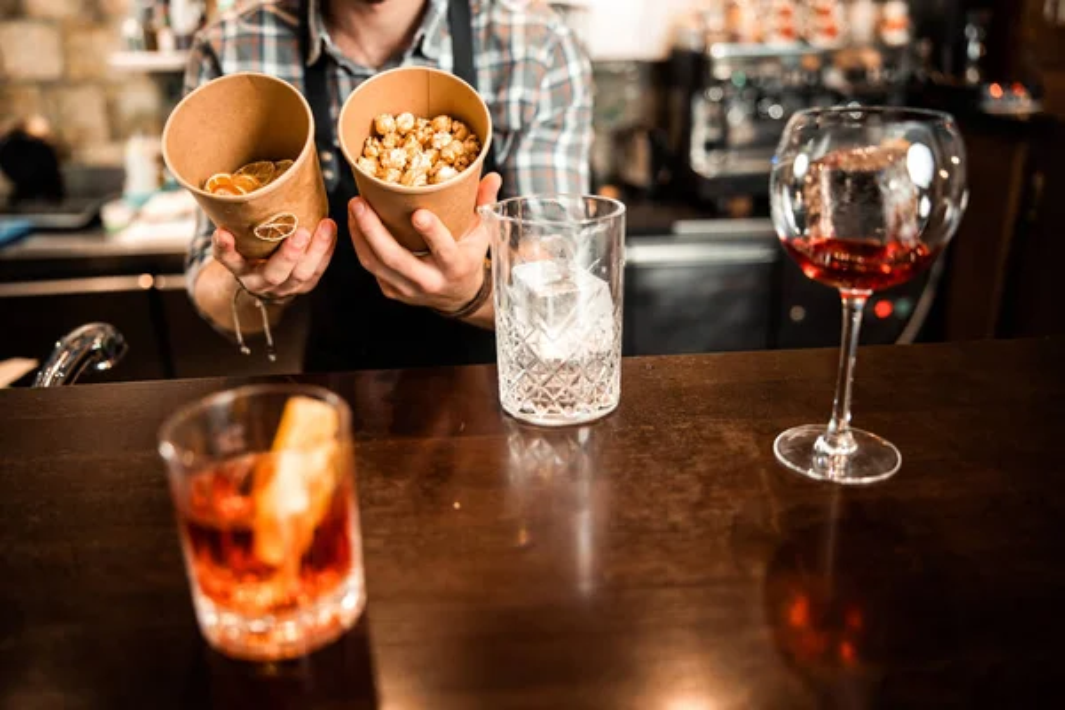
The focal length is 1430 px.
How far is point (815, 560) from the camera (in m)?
0.686
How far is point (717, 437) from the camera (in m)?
0.788
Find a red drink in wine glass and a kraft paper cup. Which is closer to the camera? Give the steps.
Red drink in wine glass: pixel (863, 244), depth ~ 75.8 cm
Kraft paper cup: pixel (244, 141), depth ~ 92.6 cm
Compare the depths: 75.8 < 92.6
Closer to the camera: red drink in wine glass
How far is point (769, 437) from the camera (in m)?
0.788
